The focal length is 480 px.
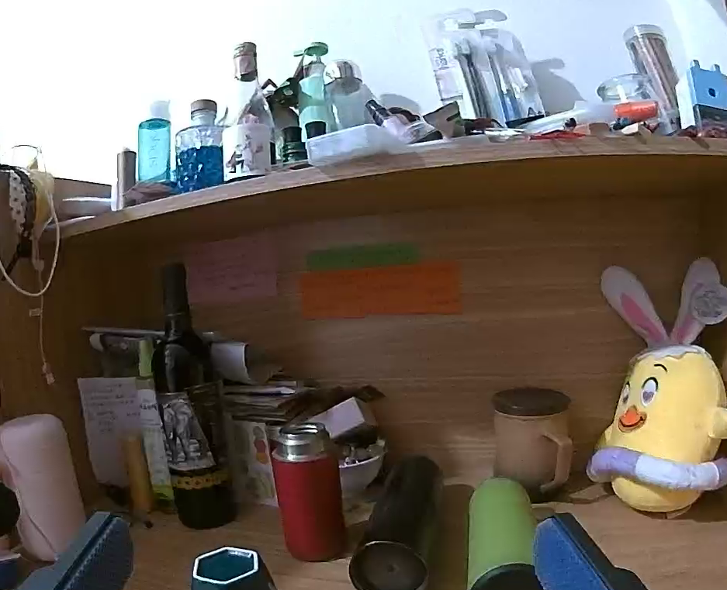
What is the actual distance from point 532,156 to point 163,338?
408 millimetres

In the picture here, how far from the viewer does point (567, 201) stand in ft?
1.785

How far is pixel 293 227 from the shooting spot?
638mm

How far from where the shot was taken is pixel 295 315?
2.110 feet

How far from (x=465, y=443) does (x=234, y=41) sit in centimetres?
69.1

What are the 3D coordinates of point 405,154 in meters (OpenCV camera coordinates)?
(0.034, -0.114, 0.374)

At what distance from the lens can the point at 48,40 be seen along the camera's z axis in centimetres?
79.1

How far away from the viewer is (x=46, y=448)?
383 millimetres

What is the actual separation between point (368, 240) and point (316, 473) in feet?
1.031

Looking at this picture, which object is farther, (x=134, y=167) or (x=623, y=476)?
(x=134, y=167)

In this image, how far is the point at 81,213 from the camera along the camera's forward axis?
1.665 ft

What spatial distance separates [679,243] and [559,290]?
0.581 feet

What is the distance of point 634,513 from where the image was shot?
16.53 inches

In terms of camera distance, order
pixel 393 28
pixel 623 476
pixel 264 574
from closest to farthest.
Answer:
pixel 264 574
pixel 623 476
pixel 393 28

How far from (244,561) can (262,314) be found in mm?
420

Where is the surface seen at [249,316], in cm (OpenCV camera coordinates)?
(-16.0, 2.8, 66.1)

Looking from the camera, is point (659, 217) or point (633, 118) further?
point (659, 217)

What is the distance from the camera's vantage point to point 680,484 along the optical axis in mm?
345

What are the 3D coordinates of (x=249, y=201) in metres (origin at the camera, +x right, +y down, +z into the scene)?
(-0.107, -0.091, 0.445)

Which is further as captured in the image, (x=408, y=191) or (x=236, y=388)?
(x=236, y=388)

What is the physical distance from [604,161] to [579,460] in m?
0.384

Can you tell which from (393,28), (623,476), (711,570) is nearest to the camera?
(711,570)

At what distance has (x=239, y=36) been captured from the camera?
0.668 metres
